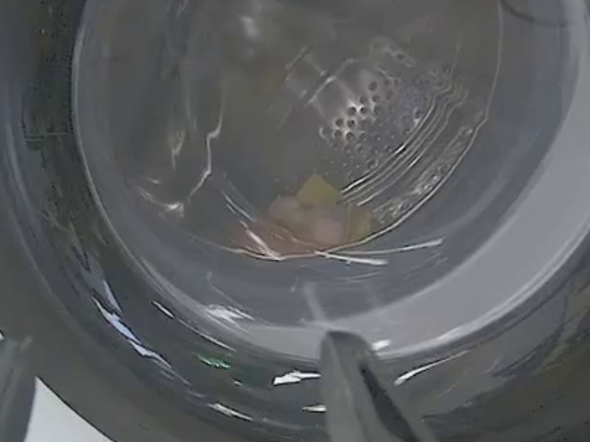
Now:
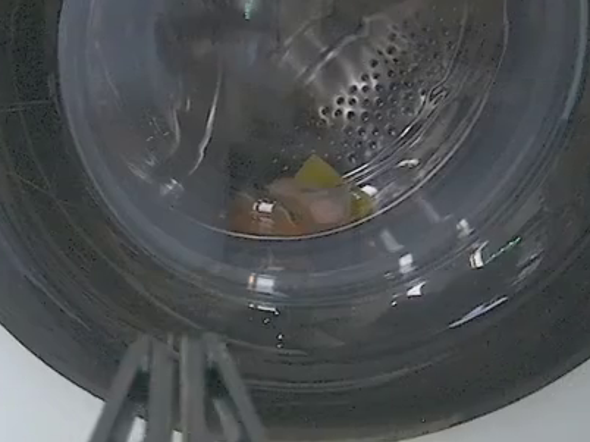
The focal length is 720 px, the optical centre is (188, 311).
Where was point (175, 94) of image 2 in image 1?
[180, 117]
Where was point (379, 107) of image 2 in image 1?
[378, 128]
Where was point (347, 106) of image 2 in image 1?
[346, 127]
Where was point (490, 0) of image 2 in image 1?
[481, 29]
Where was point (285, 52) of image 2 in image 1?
[286, 76]
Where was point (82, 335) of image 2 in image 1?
[95, 348]
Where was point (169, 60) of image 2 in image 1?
[177, 87]
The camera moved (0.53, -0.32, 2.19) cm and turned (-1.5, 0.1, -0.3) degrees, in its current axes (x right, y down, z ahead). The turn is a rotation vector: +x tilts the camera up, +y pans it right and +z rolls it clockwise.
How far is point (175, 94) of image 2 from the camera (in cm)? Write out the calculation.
Same point in image 1: (180, 117)
Lens distortion: small
Without the rotation = (180, 117) rotated by (1.5, -0.1, 0.3) degrees = (180, 97)
Shift in x = 180 − 175 = 5 px, too small to triangulate
Depth by eye ≈ 47.5 cm
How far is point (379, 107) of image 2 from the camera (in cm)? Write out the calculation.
Same point in image 1: (378, 128)
Lens distortion: small
Without the rotation = (378, 128) rotated by (1.5, -0.1, 0.3) degrees = (379, 109)
Shift in y = 109 − 107 = 2 px, too small to triangulate
Depth by eye ≈ 47.4 cm
